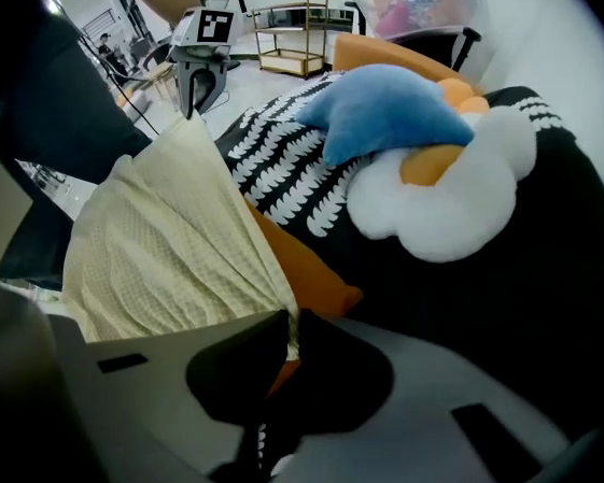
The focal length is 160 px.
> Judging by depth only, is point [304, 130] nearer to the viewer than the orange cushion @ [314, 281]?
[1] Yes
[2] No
[2]
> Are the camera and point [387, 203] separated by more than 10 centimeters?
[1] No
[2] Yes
[2]
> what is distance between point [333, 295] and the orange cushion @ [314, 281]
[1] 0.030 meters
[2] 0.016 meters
[1]
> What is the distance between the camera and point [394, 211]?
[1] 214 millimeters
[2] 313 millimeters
[1]
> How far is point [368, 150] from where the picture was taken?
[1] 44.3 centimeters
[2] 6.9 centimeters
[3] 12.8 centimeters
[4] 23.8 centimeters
[4]
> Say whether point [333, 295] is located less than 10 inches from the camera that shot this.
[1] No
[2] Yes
[2]
